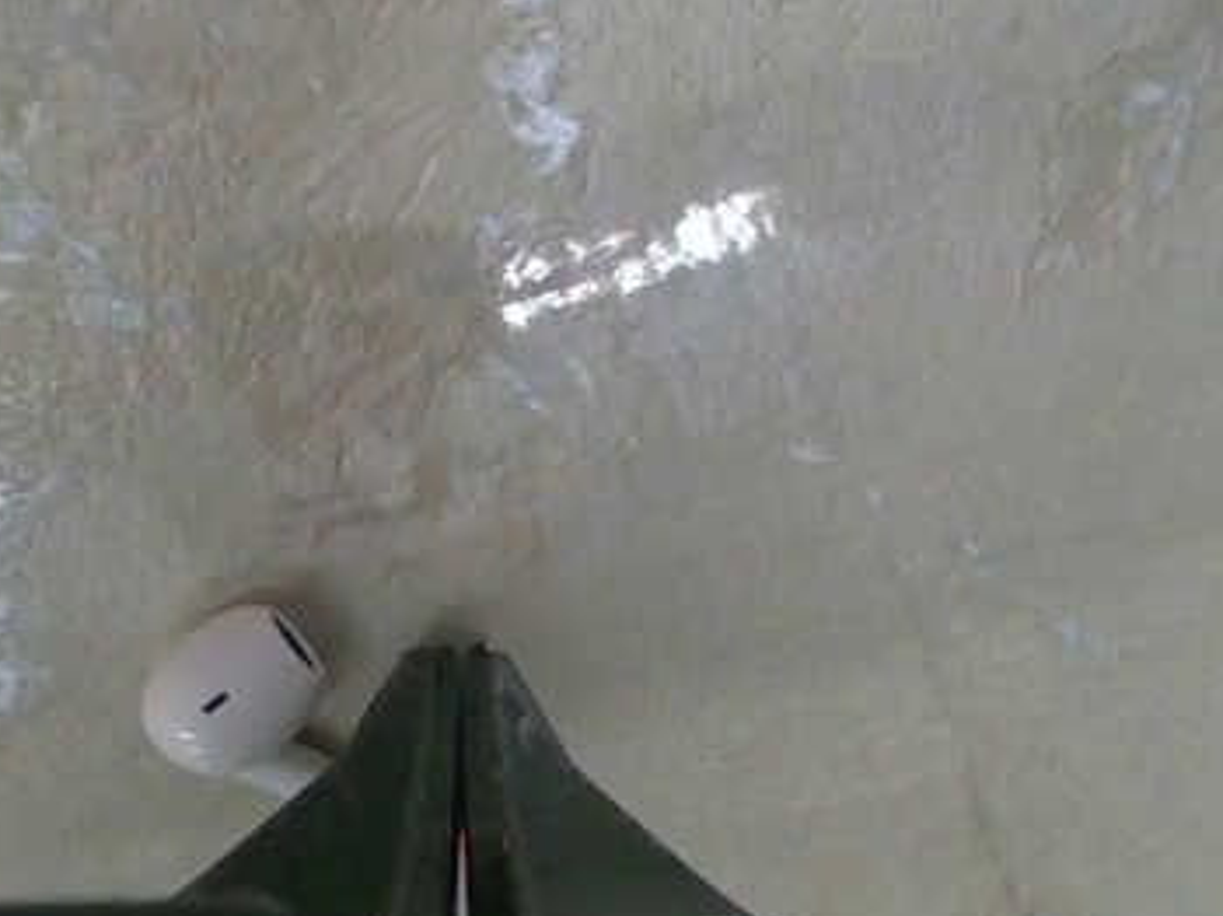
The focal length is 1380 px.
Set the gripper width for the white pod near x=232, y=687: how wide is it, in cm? Approx. 1.7 centimetres.
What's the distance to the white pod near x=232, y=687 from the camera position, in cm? Approx. 14.2 centimetres.
